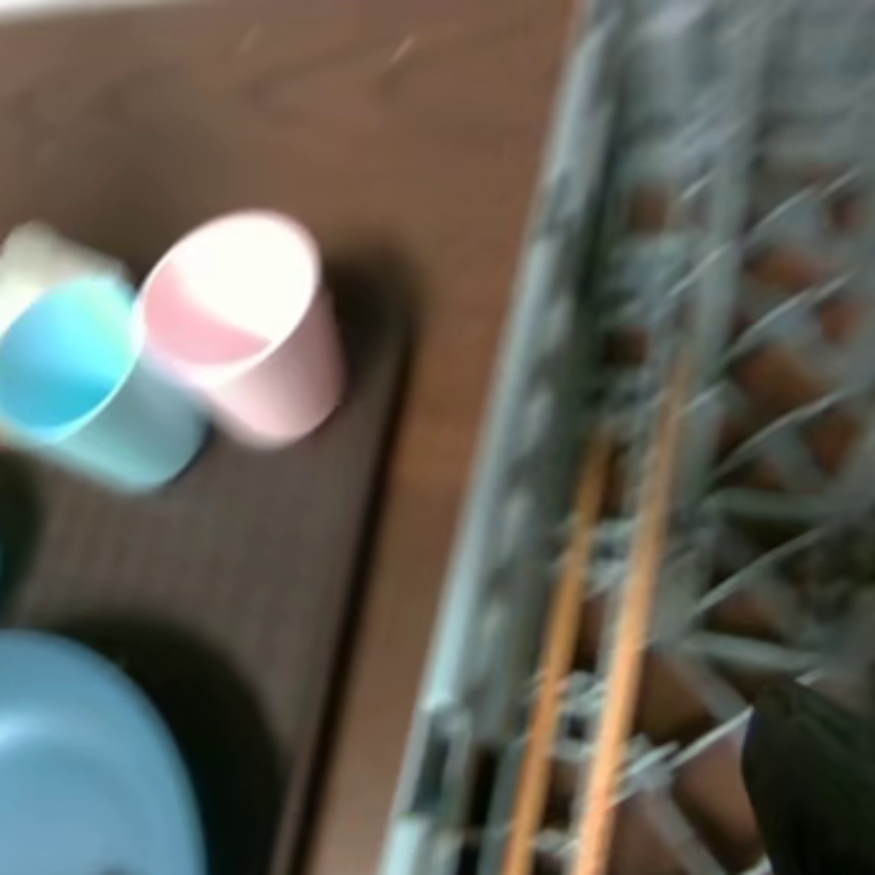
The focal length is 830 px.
Prompt: Tell me if the light-blue cup @ (107, 440) is wider than 2.8 cm. Return a boolean.
Response: true

Prompt: How far does the camera sit from the pale pink cup @ (237, 313)? I need it in cm.
Response: approx. 36.9 cm

Prompt: Along its longest axis, how long is the light-blue cup @ (107, 440)? I need it in cm.
Response: approx. 9.7 cm

